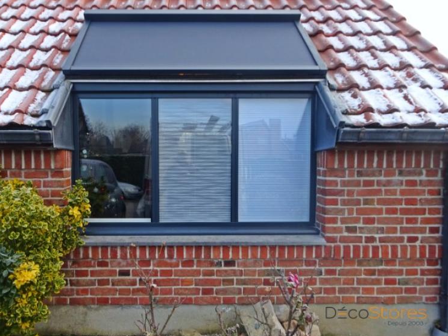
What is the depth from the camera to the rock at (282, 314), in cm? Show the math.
Opposite edges: (281, 304), (281, 322)
Real span across the view ≈ 17.6 cm
Apparent span = 322 − 304 = 18 px
Focal length ≈ 350 px
Distance from the camera = focal length × real span ÷ apparent span = 350 × 17.6 ÷ 18 = 342.2 cm
